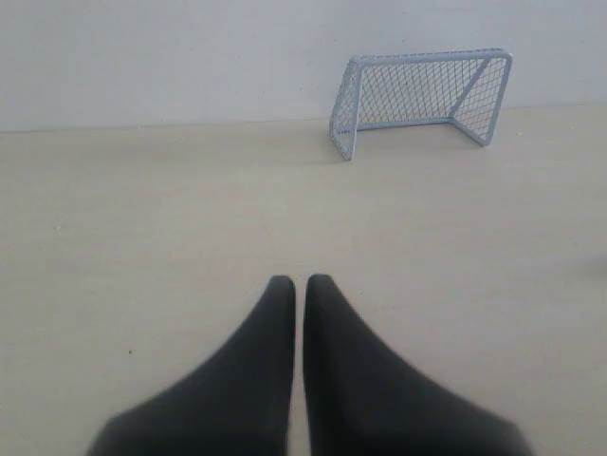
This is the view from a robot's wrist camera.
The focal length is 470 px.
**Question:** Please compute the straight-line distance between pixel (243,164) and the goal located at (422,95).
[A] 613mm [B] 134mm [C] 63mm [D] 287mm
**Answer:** [D] 287mm

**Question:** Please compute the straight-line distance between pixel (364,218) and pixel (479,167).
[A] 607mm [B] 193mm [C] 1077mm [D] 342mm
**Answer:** [B] 193mm

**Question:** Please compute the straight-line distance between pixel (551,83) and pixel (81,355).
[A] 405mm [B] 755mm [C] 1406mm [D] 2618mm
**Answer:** [B] 755mm

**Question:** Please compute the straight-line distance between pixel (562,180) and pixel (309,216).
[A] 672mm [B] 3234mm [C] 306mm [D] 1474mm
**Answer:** [C] 306mm

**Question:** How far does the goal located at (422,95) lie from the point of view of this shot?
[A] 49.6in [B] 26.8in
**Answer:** [B] 26.8in

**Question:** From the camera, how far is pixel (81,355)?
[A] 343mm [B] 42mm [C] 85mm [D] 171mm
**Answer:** [A] 343mm

